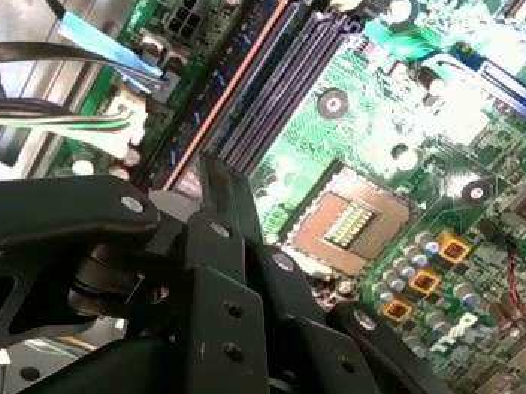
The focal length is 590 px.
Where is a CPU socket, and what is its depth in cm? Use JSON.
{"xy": [350, 226], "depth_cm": 24.7}
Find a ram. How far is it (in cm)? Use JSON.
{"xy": [230, 75], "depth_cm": 18.4}
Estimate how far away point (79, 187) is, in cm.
10.9
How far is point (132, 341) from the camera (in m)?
0.087
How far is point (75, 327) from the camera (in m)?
0.107
